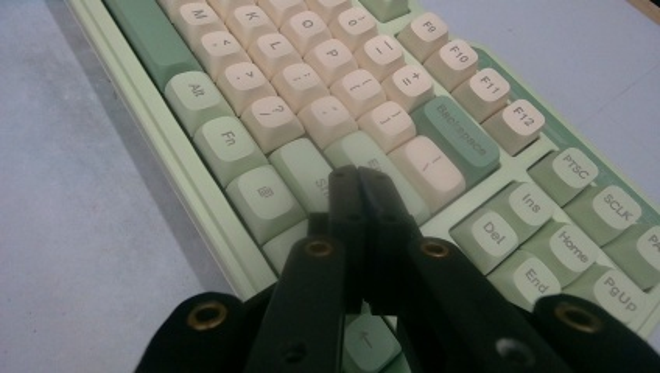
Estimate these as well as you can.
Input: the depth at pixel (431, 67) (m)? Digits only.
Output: 0.146
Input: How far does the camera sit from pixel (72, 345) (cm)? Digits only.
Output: 10.2
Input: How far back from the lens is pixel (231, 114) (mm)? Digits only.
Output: 121
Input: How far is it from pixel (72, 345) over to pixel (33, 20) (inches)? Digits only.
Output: 5.8
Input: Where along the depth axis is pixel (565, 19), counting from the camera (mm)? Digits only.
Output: 256
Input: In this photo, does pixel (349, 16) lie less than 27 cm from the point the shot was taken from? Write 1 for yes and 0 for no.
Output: 1
